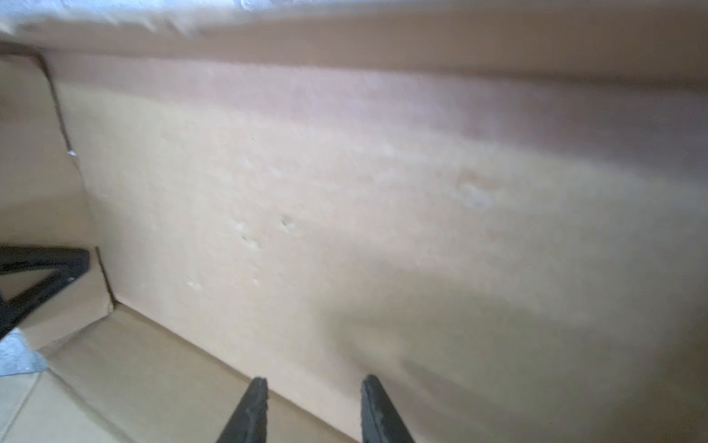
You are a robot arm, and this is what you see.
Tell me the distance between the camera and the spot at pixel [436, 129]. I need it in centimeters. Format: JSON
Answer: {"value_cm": 8.1}
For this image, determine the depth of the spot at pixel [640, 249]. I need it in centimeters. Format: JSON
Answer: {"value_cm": 7.7}
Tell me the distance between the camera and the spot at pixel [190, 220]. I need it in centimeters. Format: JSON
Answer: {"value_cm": 13.9}
